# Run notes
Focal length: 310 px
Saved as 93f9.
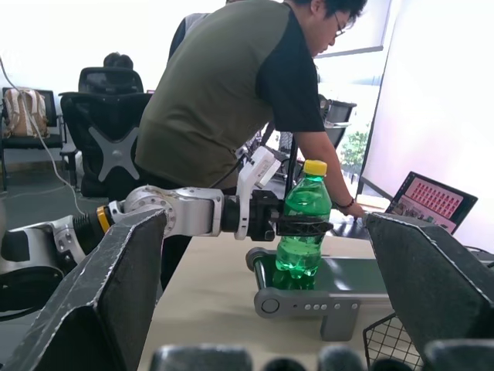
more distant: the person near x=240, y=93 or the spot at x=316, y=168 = person near x=240, y=93
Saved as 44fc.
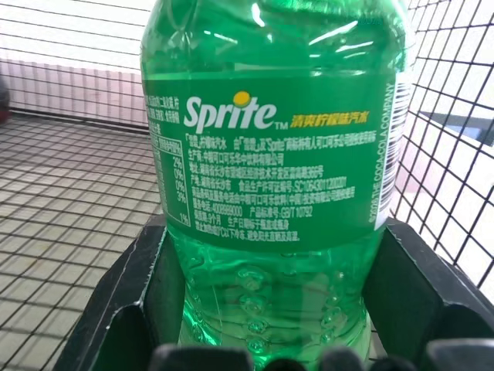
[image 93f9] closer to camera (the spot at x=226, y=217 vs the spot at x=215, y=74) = spot at x=226, y=217
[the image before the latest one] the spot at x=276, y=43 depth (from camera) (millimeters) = 769
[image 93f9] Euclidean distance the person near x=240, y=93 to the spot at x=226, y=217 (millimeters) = 514
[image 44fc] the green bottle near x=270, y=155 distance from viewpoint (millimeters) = 56
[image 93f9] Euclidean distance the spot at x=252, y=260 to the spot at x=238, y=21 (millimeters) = 617
